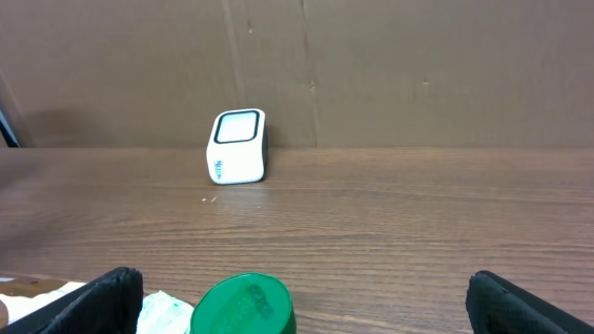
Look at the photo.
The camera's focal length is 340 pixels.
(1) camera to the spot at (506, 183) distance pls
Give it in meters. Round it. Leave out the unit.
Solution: 0.46
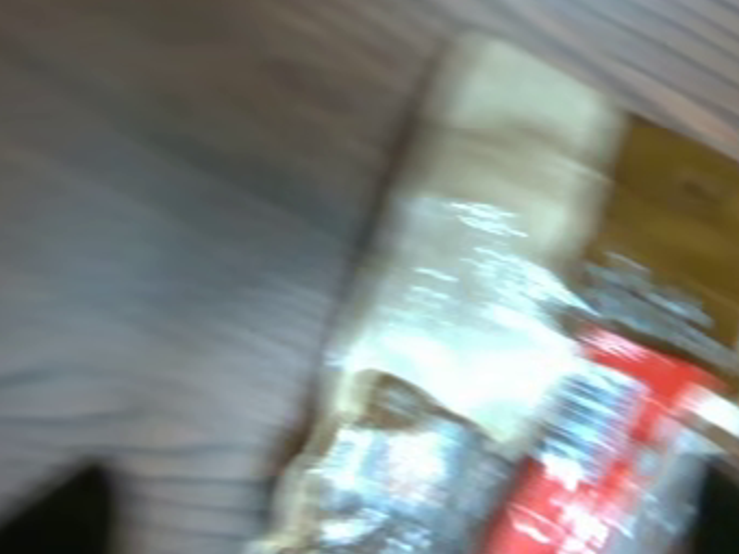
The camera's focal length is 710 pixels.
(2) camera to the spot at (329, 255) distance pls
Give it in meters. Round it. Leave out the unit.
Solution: 0.20
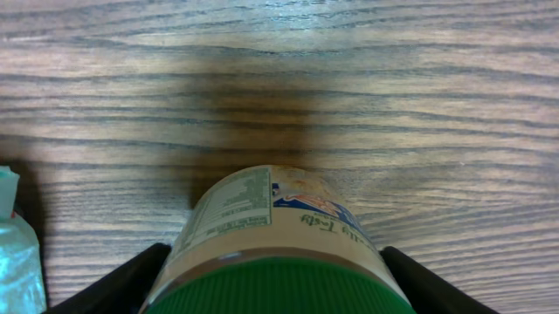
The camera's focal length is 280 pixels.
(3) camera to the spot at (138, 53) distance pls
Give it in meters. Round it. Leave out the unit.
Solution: 0.10
